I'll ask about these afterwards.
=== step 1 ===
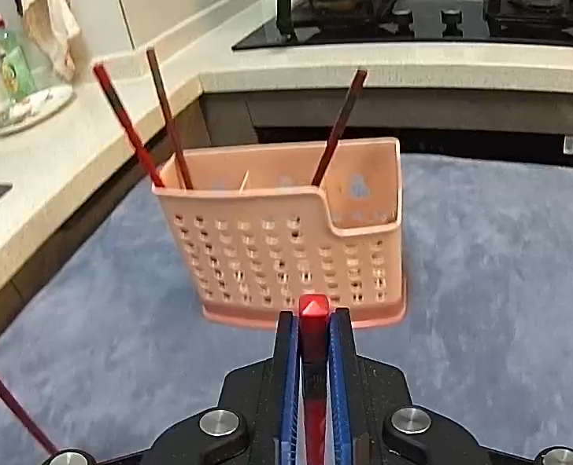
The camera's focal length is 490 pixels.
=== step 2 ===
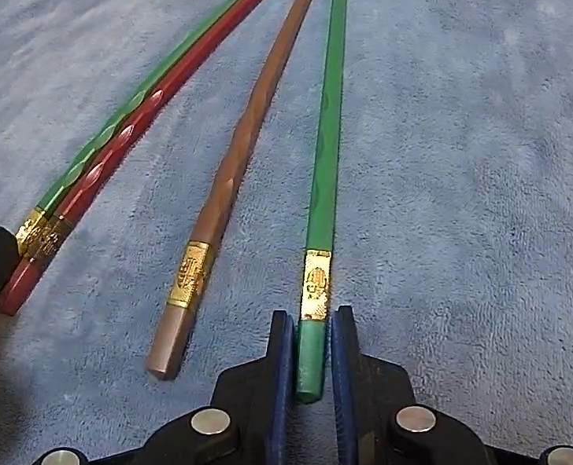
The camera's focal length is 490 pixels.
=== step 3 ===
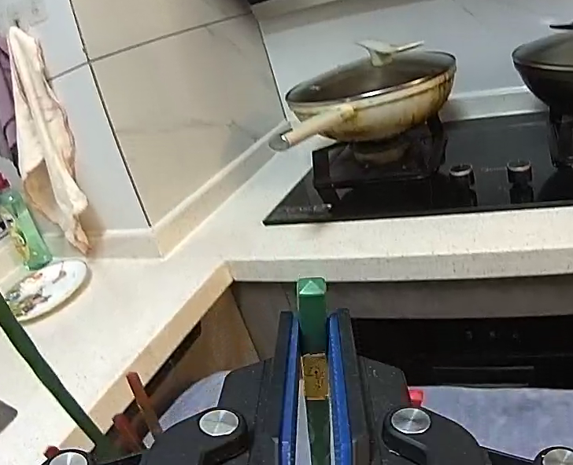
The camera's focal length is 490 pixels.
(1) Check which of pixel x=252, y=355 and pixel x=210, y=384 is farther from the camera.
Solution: Pixel x=252, y=355.
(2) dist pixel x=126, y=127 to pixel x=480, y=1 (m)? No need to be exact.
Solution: 0.78 m.
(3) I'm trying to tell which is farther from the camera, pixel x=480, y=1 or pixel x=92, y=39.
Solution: Pixel x=480, y=1.
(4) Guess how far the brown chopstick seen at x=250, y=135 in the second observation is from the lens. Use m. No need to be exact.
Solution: 0.16 m.
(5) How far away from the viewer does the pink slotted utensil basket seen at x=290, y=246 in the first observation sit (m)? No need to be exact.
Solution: 0.36 m.
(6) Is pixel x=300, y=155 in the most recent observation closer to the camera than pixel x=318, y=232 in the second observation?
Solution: No.
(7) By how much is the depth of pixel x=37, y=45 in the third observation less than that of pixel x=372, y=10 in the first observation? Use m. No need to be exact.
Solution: 0.21 m.
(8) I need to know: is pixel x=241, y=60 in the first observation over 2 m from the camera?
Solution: No.
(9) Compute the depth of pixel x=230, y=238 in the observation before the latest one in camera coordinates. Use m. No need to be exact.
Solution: 0.14 m.
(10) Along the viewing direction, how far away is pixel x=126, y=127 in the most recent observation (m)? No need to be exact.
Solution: 0.78 m.
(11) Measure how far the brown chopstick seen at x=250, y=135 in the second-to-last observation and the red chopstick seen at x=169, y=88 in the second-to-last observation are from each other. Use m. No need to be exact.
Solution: 0.05 m.
